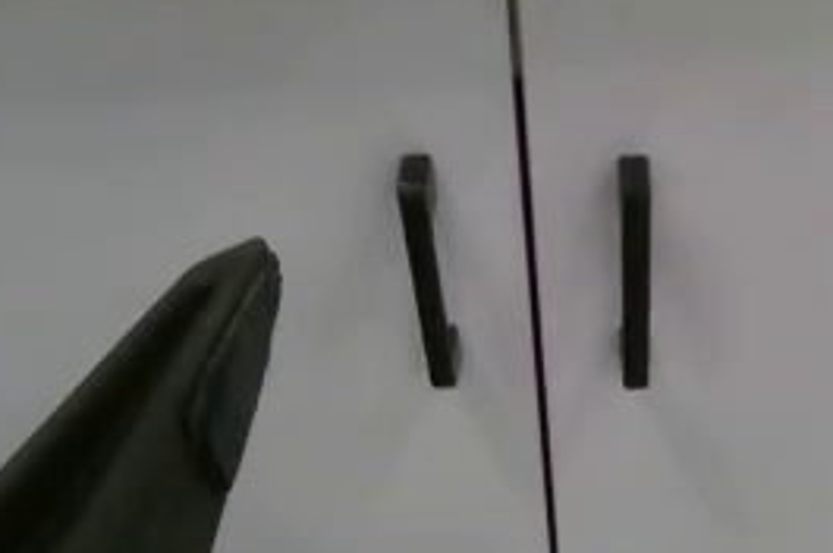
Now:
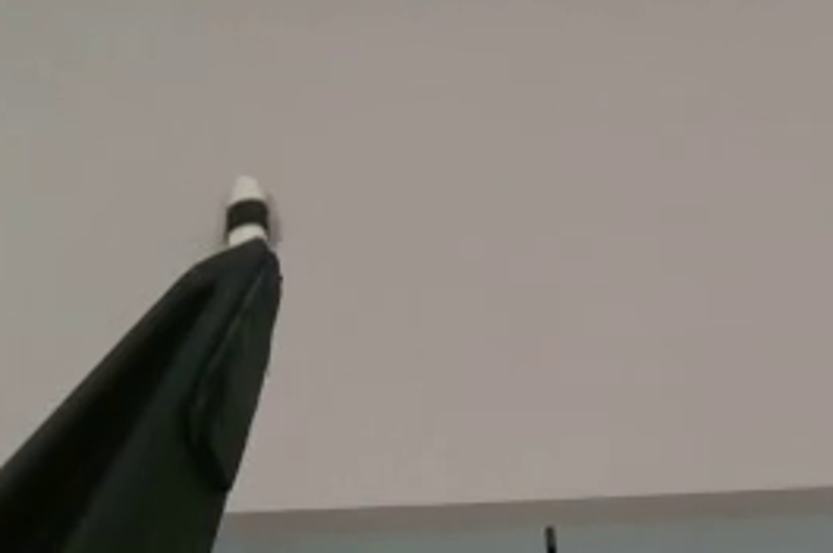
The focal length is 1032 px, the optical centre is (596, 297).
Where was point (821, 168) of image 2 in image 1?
out of view
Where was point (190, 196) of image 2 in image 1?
out of view
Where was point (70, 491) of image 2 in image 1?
on the gripper
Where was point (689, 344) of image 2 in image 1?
out of view
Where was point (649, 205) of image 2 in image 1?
out of view
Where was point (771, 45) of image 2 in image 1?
out of view
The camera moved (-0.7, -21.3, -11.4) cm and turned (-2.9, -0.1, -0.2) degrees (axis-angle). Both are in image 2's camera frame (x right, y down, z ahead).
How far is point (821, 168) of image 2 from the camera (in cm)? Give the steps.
Same point in image 1: out of view, so can't triangulate
Estimated depth ≈ 55.9 cm
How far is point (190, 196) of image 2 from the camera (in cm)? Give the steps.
Same point in image 1: out of view, so can't triangulate
Estimated depth ≈ 53.1 cm
